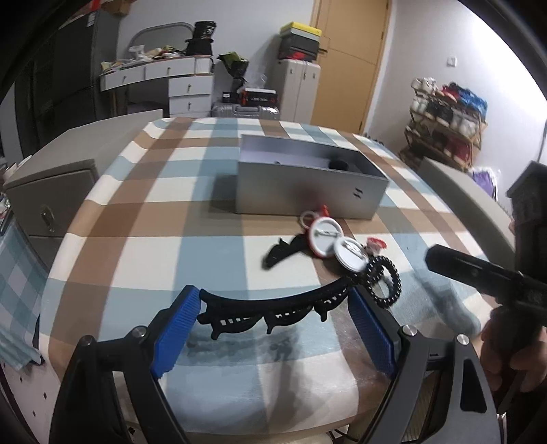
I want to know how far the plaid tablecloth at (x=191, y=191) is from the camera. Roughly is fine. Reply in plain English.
Measured from the camera, the plaid tablecloth at (x=191, y=191) is 10 inches away.

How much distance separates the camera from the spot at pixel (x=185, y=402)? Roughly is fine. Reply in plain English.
Along the camera's viewing axis, the spot at pixel (x=185, y=402) is 4 inches out.

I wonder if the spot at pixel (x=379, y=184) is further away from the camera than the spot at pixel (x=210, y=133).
no

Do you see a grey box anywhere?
yes

